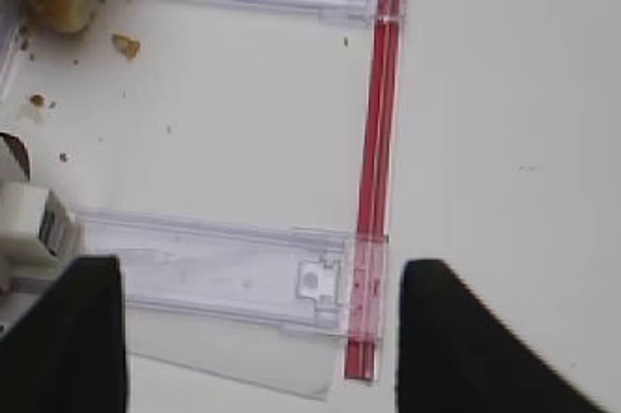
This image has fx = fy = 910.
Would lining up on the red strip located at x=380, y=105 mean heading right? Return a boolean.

true

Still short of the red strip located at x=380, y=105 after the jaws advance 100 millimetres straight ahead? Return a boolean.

true

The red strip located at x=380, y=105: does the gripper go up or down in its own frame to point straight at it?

down

